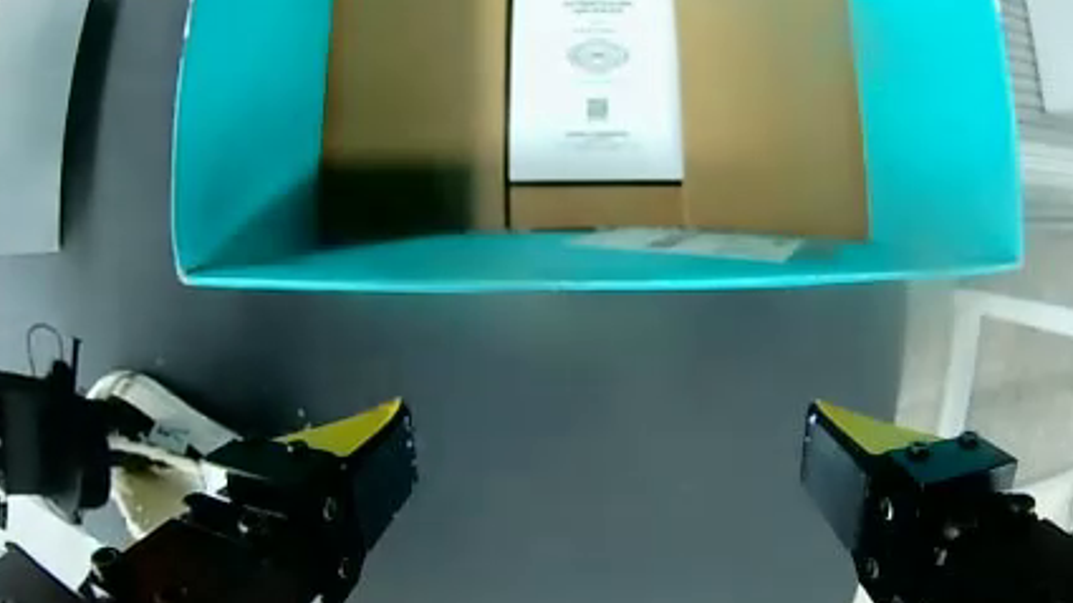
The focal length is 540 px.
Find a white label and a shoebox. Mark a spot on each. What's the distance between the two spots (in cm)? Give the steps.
White label: pixel (597, 119), depth ≈ 34.7 cm
Shoebox: pixel (652, 31), depth ≈ 34.6 cm
Difference across the image ≈ 7.3 cm
Depth difference = 34.7 − 34.6 = 0.1 cm
Distance = √(difference across the image² + depth difference²) = √(7.3² + 0.1²) = 7.3 cm
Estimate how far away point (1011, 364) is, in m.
1.02
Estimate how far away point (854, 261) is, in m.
0.23
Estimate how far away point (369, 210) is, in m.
0.34
